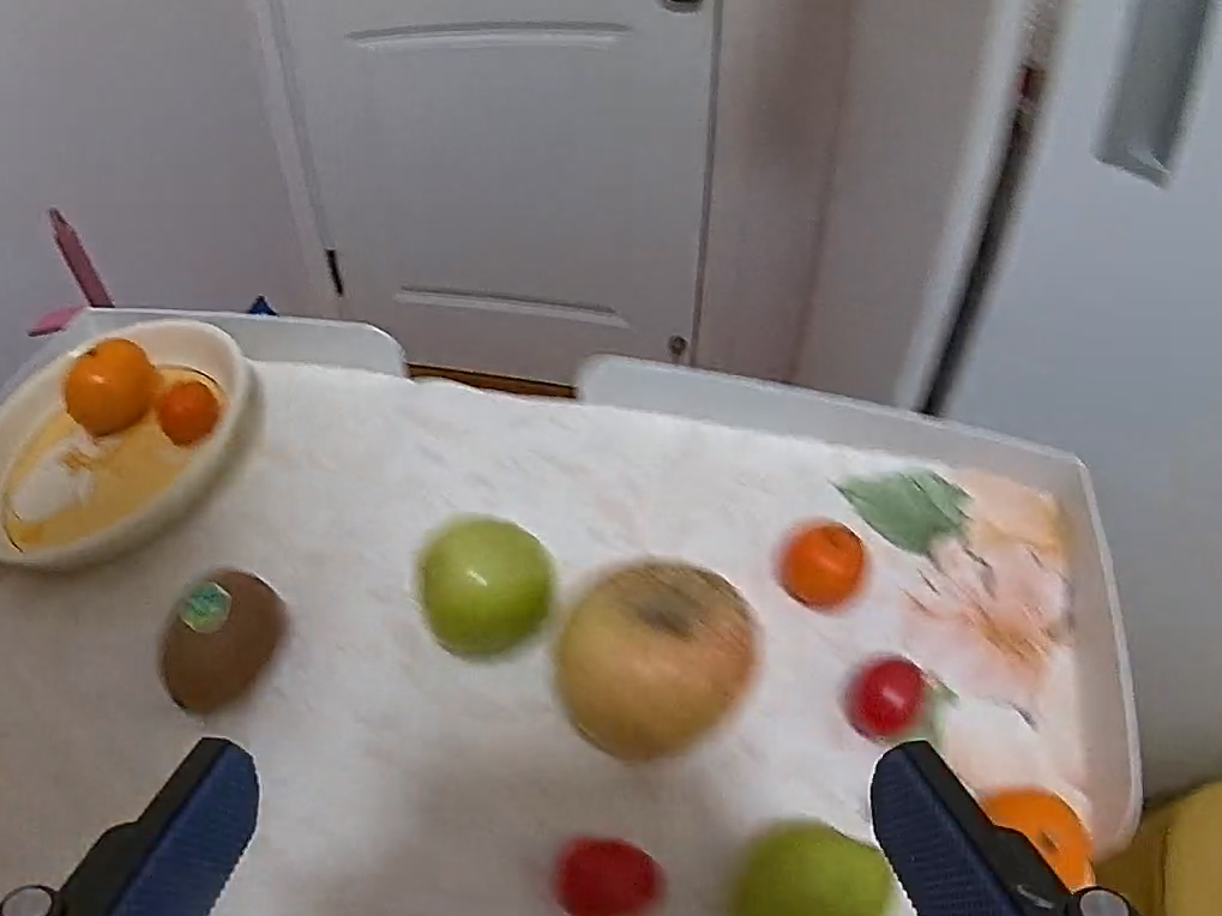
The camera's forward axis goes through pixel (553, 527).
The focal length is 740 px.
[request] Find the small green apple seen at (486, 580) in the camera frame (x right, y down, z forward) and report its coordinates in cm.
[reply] -2.6, 1.5, 27.0
